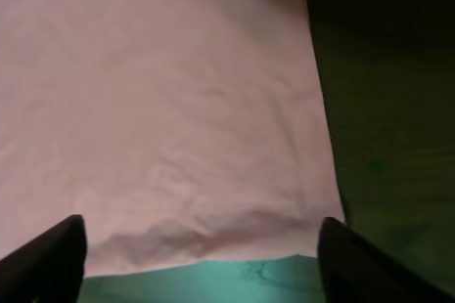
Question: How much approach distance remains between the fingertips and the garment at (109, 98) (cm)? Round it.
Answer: 15

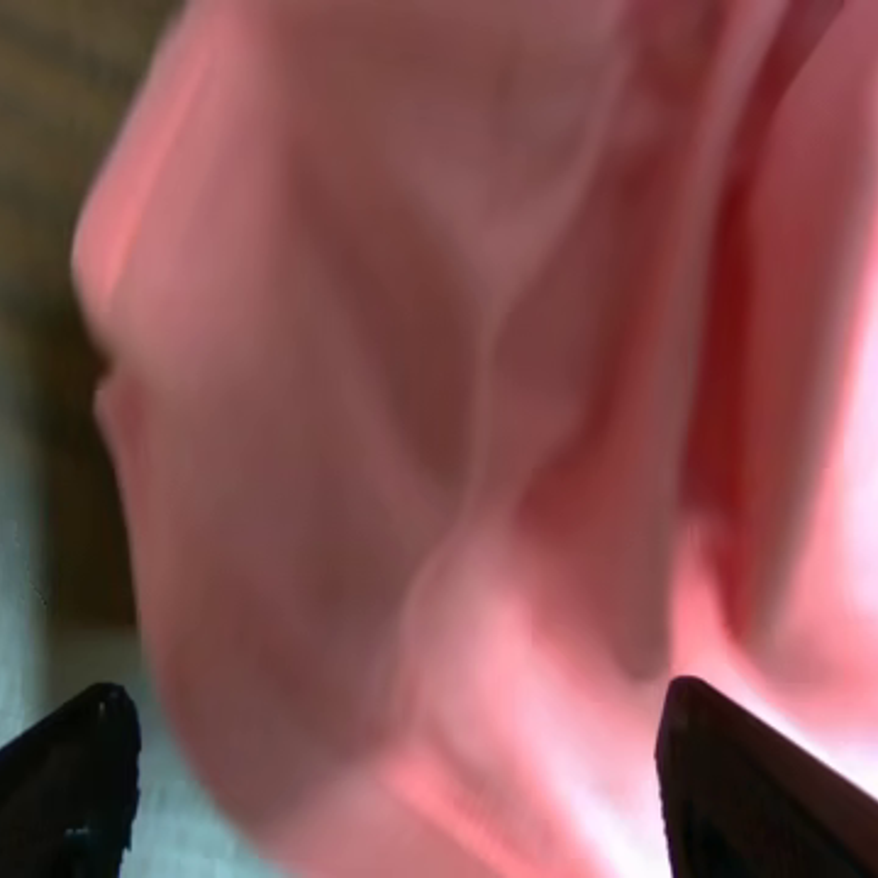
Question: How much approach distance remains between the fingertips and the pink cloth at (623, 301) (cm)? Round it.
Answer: 5

